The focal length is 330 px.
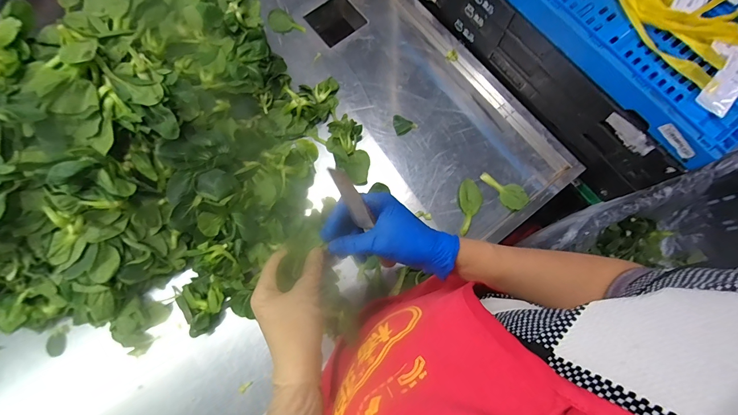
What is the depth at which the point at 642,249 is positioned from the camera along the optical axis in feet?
2.30

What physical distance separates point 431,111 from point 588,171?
0.29 meters

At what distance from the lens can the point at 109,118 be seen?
39.8cm

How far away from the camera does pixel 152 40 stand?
1.617 ft

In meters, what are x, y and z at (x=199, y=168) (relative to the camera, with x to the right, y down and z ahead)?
(-0.245, -0.056, 0.472)

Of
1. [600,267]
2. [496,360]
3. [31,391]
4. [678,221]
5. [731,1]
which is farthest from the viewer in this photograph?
[678,221]

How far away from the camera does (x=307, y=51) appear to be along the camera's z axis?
25.85 inches

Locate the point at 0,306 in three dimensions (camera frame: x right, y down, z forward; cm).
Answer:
(-55.6, 15.0, 49.4)

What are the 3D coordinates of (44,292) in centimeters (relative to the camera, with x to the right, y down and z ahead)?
(-49.4, 13.0, 49.9)

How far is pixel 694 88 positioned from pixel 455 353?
0.48 metres

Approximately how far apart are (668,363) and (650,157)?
42.5 cm

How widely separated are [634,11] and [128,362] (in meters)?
0.91

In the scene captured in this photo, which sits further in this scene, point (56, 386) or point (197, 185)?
point (56, 386)

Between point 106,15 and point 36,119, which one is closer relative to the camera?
point 36,119

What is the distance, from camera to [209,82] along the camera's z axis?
499mm

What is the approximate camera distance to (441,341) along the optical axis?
0.26 m

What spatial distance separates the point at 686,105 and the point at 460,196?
1.021 ft

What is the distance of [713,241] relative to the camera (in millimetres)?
720

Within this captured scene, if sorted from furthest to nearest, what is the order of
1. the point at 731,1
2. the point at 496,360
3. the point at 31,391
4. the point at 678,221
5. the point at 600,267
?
the point at 678,221 > the point at 31,391 > the point at 731,1 > the point at 600,267 > the point at 496,360

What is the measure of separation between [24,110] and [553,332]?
0.55 m

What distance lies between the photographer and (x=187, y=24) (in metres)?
0.48

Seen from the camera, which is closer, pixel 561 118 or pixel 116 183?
pixel 116 183

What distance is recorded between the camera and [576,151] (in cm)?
56.1
